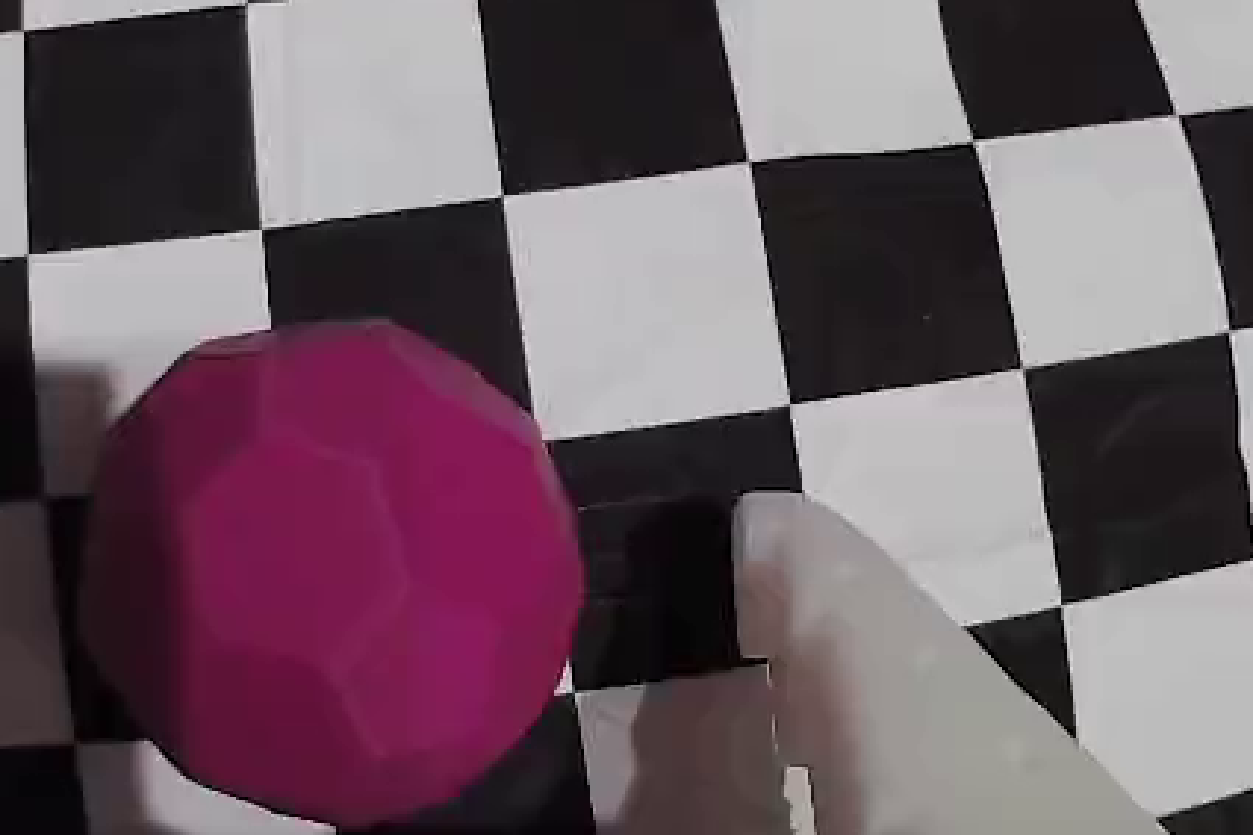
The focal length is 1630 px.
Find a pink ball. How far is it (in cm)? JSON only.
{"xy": [337, 565], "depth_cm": 9.0}
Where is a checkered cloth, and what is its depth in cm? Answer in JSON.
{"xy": [832, 19], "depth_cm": 13.6}
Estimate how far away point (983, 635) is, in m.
0.12
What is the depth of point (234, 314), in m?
0.12
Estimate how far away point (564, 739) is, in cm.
11.9
